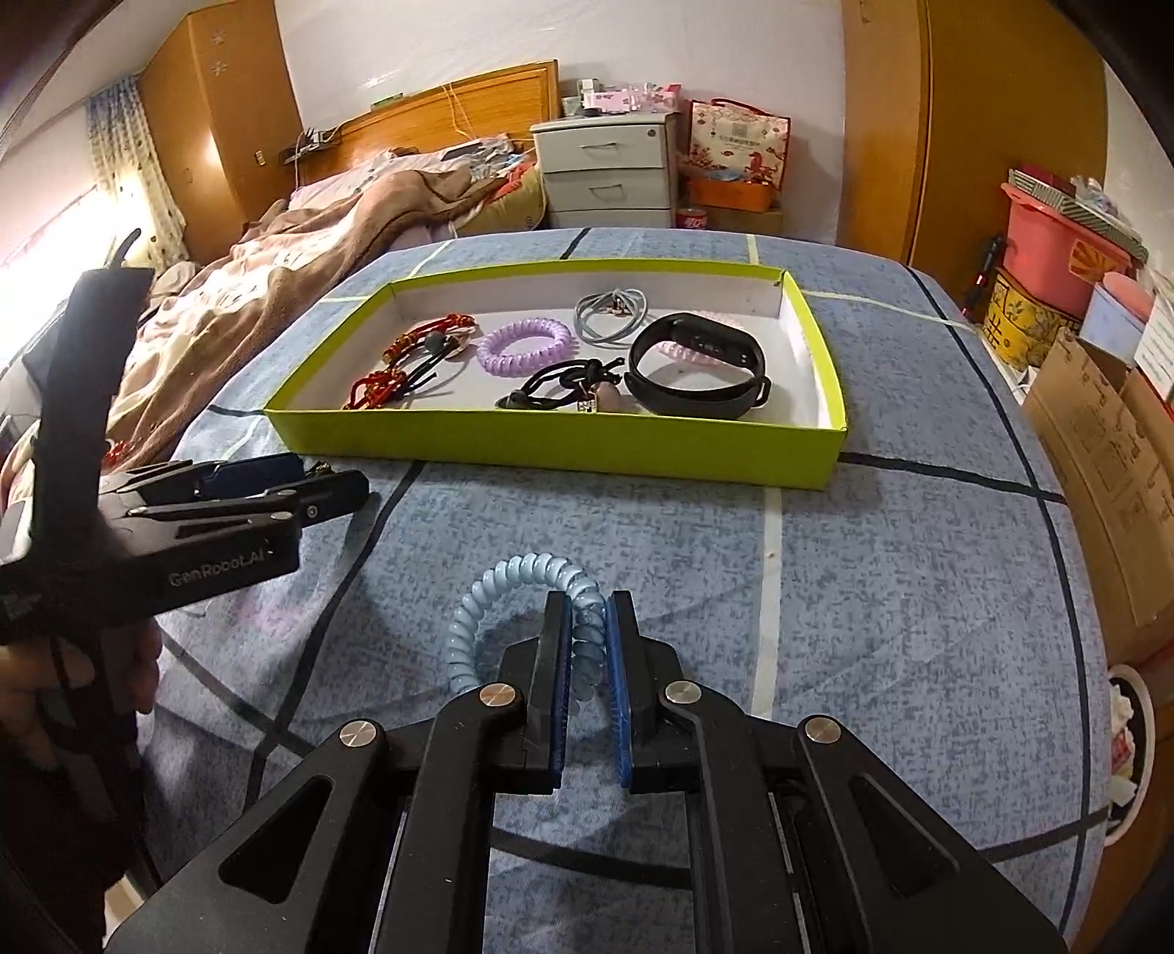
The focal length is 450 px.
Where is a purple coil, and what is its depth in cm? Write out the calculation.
Pixel: (507, 365)
Edges: (481, 365), (568, 328)
Apparent size = sqrt((568 - 481)**2 + (365 - 328)**2) = 95 px
Real size ~ 5.2 cm
Depth = focal length * real size / apparent size = 450 * 5.2 / 95 = 24.6 cm
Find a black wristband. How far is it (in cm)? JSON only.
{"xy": [695, 332], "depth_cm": 20.2}
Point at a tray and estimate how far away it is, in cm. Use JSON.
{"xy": [789, 442], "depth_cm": 14.8}
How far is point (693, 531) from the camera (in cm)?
16.0
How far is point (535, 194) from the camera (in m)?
1.15
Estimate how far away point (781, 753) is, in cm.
6.2
